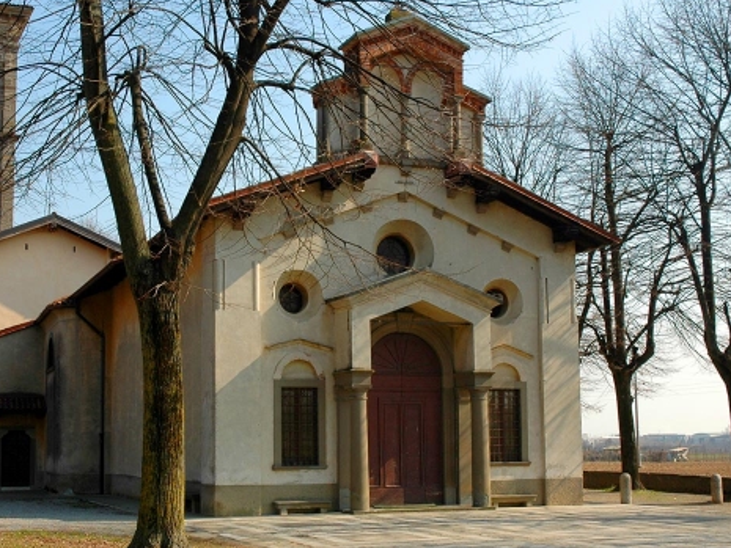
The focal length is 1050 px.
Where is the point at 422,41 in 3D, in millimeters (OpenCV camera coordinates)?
(783, -3225, 14604)

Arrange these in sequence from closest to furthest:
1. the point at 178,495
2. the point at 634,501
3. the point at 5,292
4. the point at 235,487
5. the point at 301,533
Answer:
1. the point at 178,495
2. the point at 301,533
3. the point at 235,487
4. the point at 634,501
5. the point at 5,292

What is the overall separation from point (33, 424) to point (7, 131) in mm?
20800

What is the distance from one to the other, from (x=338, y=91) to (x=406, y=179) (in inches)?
342

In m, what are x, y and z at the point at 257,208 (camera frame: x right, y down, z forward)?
(-1.87, -1.14, 18.08)

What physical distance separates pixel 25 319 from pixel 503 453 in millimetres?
19059

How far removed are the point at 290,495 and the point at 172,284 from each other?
9915mm

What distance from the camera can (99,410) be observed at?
2823 cm

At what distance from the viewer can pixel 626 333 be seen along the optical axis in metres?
29.3

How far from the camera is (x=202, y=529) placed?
56.8ft

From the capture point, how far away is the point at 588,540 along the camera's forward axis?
1610cm

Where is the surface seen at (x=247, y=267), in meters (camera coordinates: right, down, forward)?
(-2.32, -0.12, 20.62)

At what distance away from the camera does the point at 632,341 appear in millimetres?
29049

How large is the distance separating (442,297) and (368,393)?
8.37ft

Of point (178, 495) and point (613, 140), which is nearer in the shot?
point (178, 495)

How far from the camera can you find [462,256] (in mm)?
22759

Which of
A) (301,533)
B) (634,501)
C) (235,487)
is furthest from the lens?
(634,501)

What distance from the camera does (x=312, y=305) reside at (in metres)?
21.5

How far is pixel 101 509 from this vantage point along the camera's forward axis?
21855mm

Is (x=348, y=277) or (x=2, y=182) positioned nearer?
(x=2, y=182)

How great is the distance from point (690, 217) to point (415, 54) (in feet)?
52.5

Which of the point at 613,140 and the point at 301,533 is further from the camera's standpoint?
the point at 613,140

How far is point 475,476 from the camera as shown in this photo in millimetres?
21717
